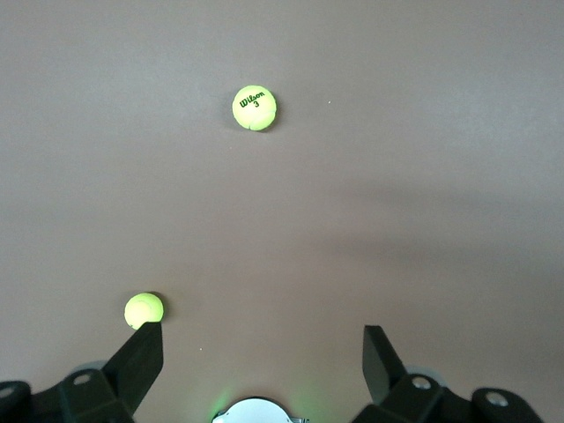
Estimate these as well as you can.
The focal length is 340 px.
Which one is more distant from the lens: the point at (304, 294) or the point at (315, 58)? Reply in plain English. Answer: Comparing the point at (304, 294) with the point at (315, 58), the object at greater depth is the point at (304, 294).
Give me the range from the camera to the point at (515, 59). Give it in inches. Reply in plain English. Answer: The distance between the lens and the point at (515, 59) is 22 inches.
For the log: distance between the point at (315, 58) and the point at (357, 21), in inches? Reply in plain English. Answer: Going straight from the point at (315, 58) to the point at (357, 21) covers 3 inches.
So how far away from us is the point at (357, 21) in this picture, in inches? Reply in plain English. Answer: The z-distance from the camera to the point at (357, 21) is 21 inches.
What distance separates the point at (45, 164) from the point at (81, 58), in inches? Reply in plain English. Answer: The distance separating the point at (45, 164) and the point at (81, 58) is roughly 8 inches.
